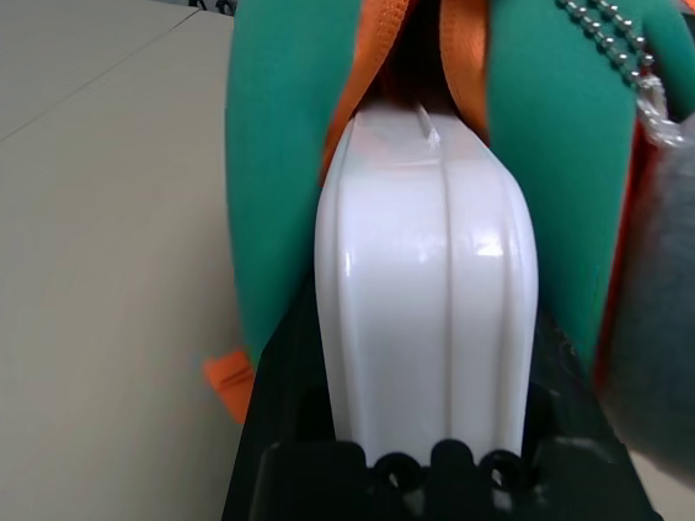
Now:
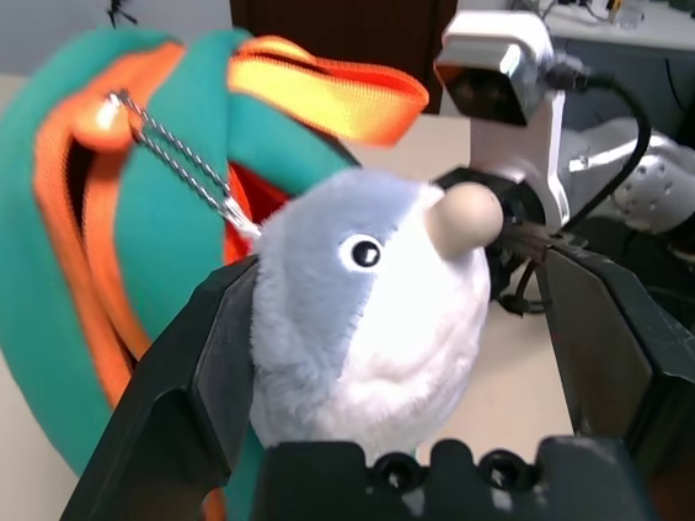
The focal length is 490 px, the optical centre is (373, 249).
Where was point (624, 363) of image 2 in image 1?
on the gripper
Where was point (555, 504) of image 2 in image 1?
on the gripper
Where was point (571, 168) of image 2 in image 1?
out of view
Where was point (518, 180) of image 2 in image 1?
out of view
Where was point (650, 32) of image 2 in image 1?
out of view
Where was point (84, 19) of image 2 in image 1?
out of view
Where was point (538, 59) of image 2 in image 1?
out of view
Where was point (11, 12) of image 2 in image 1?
out of view
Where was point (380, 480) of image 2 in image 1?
on the gripper
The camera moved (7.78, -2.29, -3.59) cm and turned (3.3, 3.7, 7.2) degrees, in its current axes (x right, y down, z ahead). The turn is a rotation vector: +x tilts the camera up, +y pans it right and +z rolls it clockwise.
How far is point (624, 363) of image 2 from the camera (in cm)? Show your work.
Match in image 1: it moves with the camera, so can't triangulate
Estimated depth ~ 8.4 cm
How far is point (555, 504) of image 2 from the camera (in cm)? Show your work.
Match in image 1: it moves with the camera, so can't triangulate
Estimated depth ~ 5.8 cm
